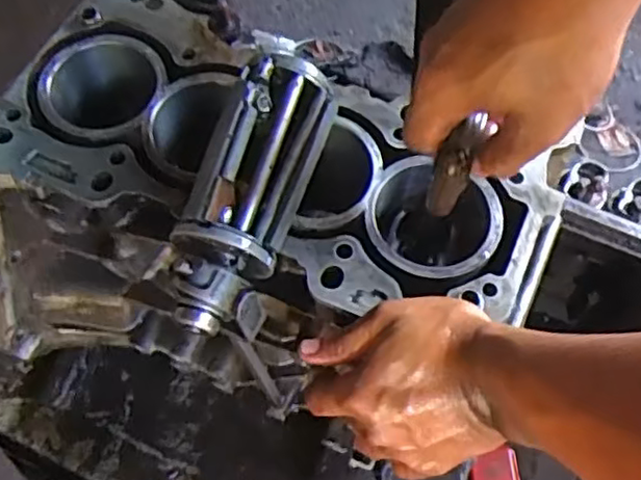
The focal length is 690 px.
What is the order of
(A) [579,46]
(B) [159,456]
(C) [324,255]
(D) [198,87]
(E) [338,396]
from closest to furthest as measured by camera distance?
(A) [579,46] → (E) [338,396] → (C) [324,255] → (D) [198,87] → (B) [159,456]

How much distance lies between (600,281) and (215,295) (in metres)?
0.728

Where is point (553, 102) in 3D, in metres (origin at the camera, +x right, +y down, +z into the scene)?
(0.101, -0.060, 0.300)

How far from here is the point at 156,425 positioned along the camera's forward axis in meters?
0.630

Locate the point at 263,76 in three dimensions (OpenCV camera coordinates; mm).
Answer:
(-33, -95, 399)

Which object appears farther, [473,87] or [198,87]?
[198,87]

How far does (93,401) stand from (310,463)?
21.1 centimetres

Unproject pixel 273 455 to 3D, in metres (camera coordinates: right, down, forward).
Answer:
(-0.042, 0.193, 0.615)

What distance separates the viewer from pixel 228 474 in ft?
2.003

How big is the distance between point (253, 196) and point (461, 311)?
132 mm

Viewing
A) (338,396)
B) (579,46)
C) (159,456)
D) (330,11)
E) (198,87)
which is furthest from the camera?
(330,11)

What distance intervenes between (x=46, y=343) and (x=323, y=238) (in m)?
0.305

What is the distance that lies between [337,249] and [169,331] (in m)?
0.211

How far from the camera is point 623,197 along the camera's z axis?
38.40 inches

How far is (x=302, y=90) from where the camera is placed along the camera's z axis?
0.404 metres

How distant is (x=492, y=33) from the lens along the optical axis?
0.296 m

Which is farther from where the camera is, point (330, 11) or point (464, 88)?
point (330, 11)

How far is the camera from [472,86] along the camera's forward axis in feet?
1.002

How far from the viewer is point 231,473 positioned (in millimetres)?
611

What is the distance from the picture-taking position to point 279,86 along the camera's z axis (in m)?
0.403

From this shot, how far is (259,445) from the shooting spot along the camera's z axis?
0.620 meters

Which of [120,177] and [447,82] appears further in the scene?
[120,177]

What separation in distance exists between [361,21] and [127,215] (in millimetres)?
774
